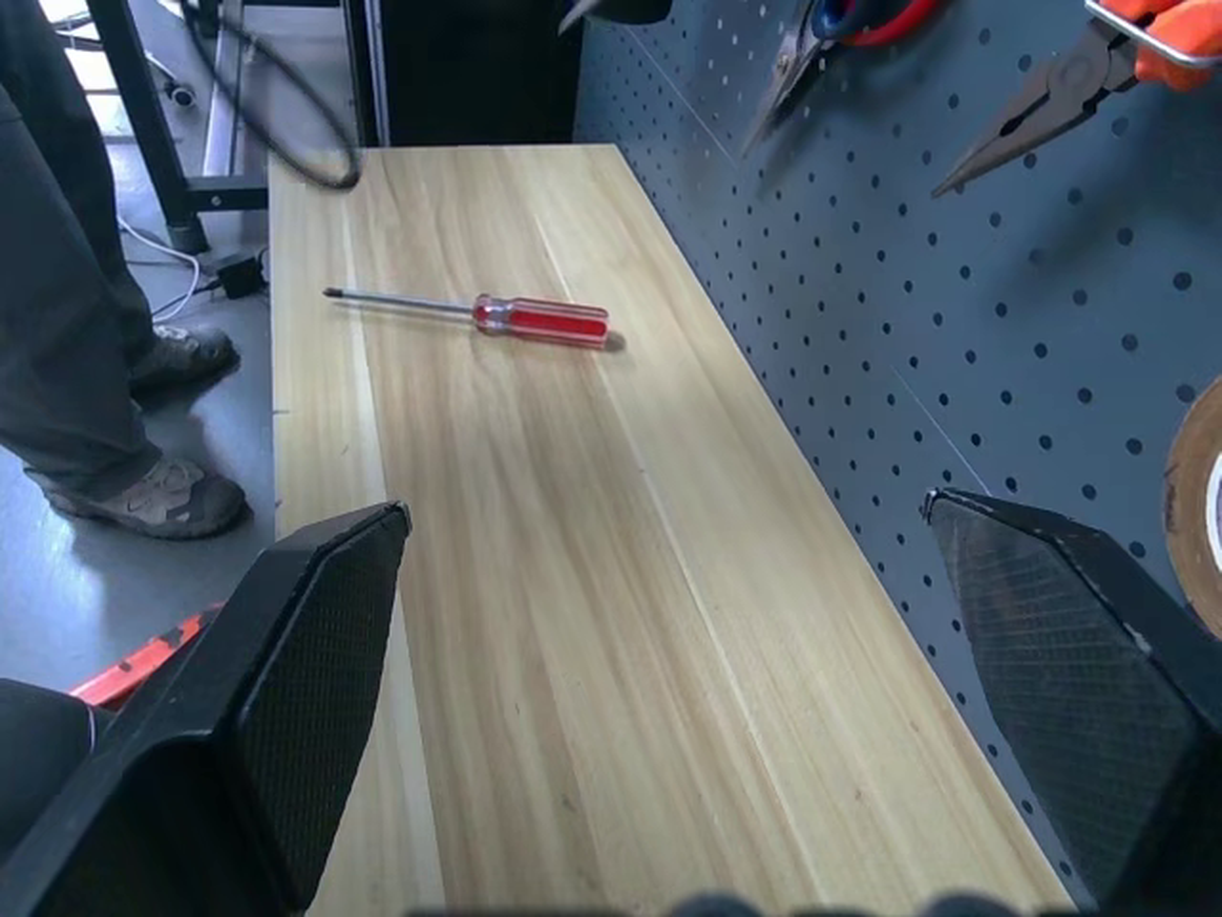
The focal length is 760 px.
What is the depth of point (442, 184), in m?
0.576
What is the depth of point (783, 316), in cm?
43.2
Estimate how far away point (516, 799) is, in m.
0.293
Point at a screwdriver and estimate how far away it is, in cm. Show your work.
Position in the image: (537, 319)
Endpoints: (325, 289), (607, 329)
Span in the image = √((607 - 325)² + (329 - 289)²) = 285 px
True span ≈ 17.6 cm
Distance = focal length · true span / span in the image = 760 · 17.6 / 285 = 46.9 cm
